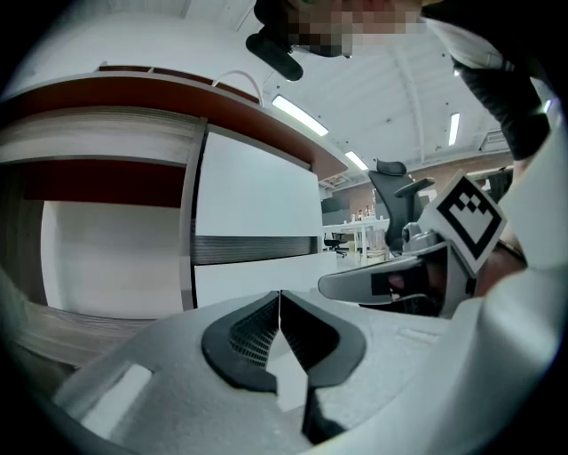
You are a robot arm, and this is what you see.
Operator: Do you have the white drawer fronts in sight?
Robot: Yes
Operator: Could you check which is nearer to the camera, the surface at column 304, row 118 or the surface at column 238, row 194?
Robot: surface at column 238, row 194
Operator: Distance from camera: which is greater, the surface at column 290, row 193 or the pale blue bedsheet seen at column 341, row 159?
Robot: Pale blue bedsheet not visible
